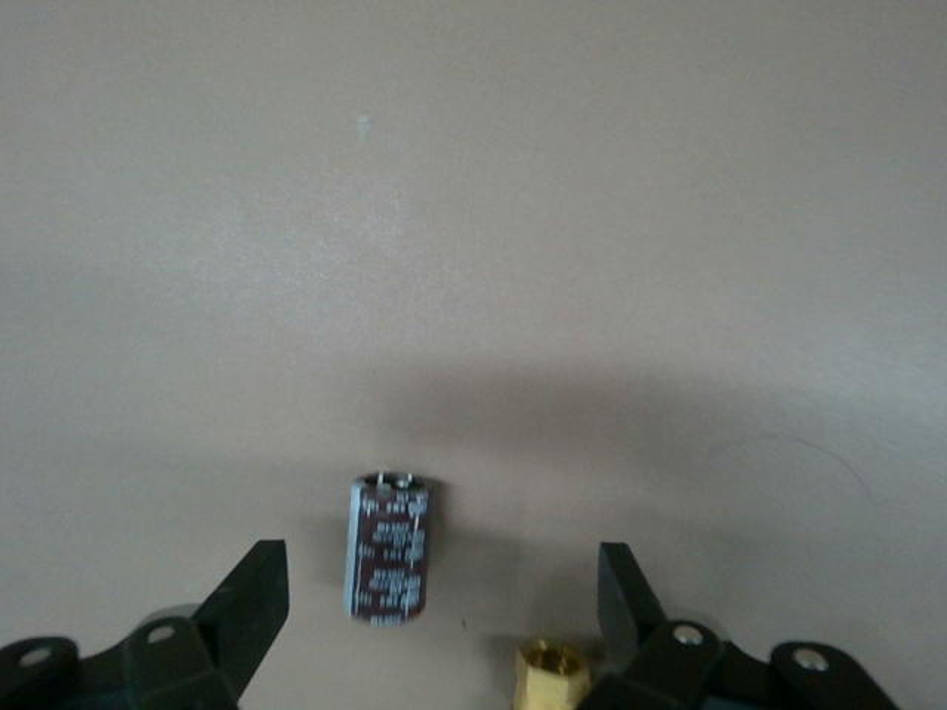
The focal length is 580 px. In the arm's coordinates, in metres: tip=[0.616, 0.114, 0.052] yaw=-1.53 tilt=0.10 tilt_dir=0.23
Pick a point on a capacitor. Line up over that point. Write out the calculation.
Capacitor: pixel (389, 514)
Where the gripper would land: (454, 524)
Gap right in the picture ~ -0.021 m
Gap up in the picture ~ 0.011 m
Picture right, in the arm's axes = (cos(yaw), sin(yaw)) = (cos(-1.53), sin(-1.53)) = (0.041, -0.999)
Picture up, in the arm's axes = (-sin(yaw), cos(yaw)) = (0.999, 0.041)
Move = gap right * picture right + gap up * picture up = -0.021 * (0.041, -0.999) + 0.011 * (0.999, 0.041) = (0.010, 0.021) m
New position = tip + move = (0.616, 0.114) + (0.010, 0.021) = (0.626, 0.135) m
Distance to move = sqrt(0.010**2 + 0.021**2) = 0.023 m
Lined up already (within 0.02 m)? 0.023 >= 0.02, so no
